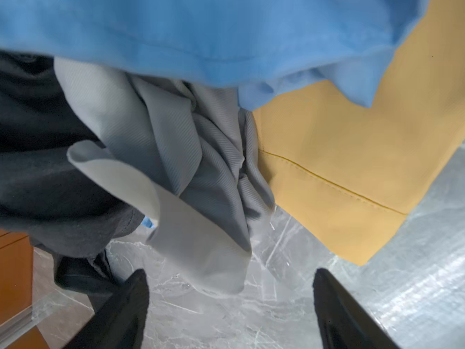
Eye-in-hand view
For the fingertips to be even with the cloth @ x=351, y=180, the arm must advance 4.3 cm.
The gripper is lined up with the cloth @ x=351, y=180 once it moves 6.7 cm right and 1.5 cm up.
Pointing the TCP at the dark charcoal garment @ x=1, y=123 means moving it in the image up.
The distance between the lens and the dark charcoal garment is 11.7 cm.
